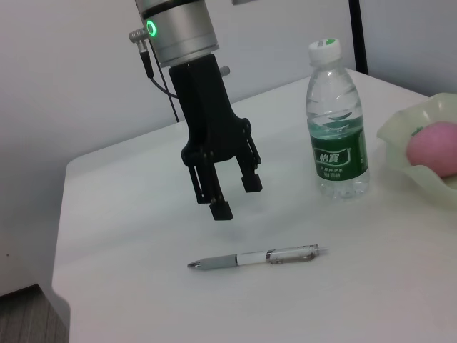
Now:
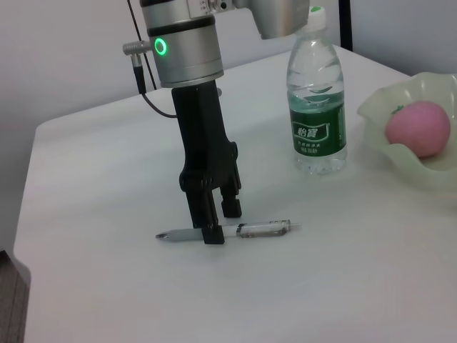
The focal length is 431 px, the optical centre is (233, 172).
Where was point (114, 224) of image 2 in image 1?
[146, 254]
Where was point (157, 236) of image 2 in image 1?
[188, 266]
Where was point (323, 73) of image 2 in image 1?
[341, 100]
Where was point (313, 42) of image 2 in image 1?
[330, 72]
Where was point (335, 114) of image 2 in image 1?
[355, 139]
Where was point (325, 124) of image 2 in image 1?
[347, 149]
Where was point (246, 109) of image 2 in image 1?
[267, 137]
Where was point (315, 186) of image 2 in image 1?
[340, 209]
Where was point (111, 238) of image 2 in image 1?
[144, 268]
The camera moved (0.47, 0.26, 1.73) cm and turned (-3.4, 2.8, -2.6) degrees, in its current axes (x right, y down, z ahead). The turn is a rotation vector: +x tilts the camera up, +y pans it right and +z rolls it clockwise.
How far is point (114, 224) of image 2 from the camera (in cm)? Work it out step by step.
Match in image 1: (146, 254)
Lens distortion: small
Corrected for the turn = (146, 254) rotated by (3.4, -2.8, 2.6) degrees = (122, 224)
Disparity in x = 122 - 114 = 8 px, too small to triangulate
Depth ~ 49.0 cm
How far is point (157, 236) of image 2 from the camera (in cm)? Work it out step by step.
Match in image 1: (188, 266)
Lens distortion: small
Corrected for the turn = (188, 266) rotated by (3.4, -2.8, 2.6) degrees = (164, 237)
Disparity in x = 164 - 157 = 7 px, too small to triangulate
Depth ~ 45.3 cm
